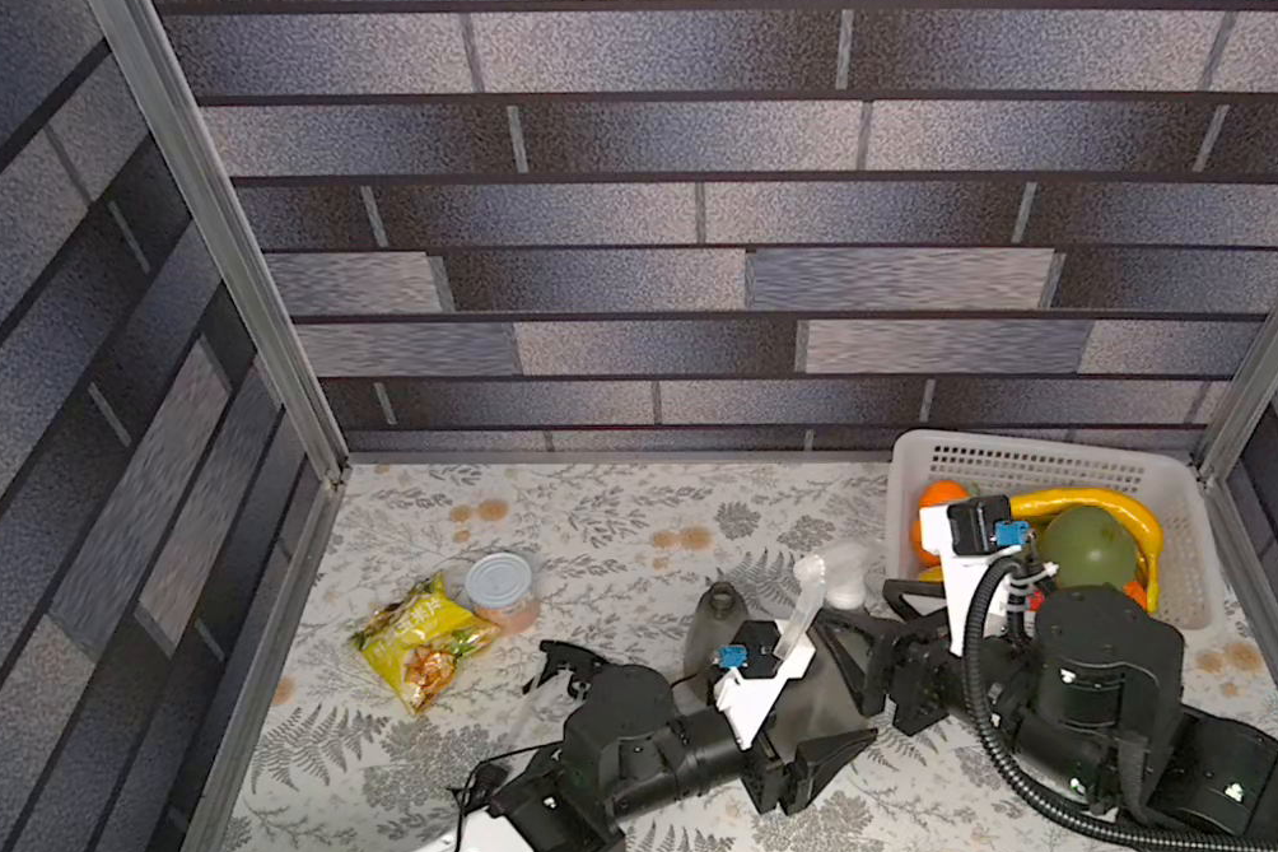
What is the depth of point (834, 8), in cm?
85.7
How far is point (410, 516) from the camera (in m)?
1.179
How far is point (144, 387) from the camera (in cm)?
88.0
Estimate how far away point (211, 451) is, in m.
0.999
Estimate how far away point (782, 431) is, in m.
1.246
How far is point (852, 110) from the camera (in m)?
0.930
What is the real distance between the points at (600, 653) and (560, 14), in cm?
64.2
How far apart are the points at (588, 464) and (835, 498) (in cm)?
33.2
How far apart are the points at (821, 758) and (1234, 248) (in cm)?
80.7
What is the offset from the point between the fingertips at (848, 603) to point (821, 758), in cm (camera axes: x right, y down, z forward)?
-1.9, 10.9, -0.2
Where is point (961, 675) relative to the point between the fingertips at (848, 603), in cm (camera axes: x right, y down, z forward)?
5.6, 3.8, -9.2
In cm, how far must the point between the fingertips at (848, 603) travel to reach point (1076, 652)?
20.8
